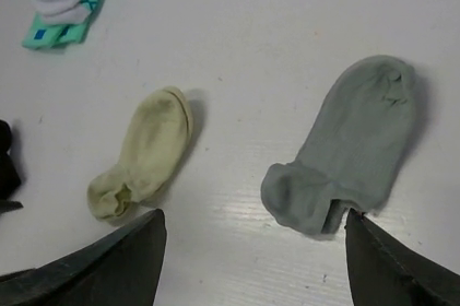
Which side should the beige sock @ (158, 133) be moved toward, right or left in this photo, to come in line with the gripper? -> Right
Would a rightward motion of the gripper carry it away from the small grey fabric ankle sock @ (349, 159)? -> Nope
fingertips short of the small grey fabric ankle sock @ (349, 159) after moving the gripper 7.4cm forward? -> Yep
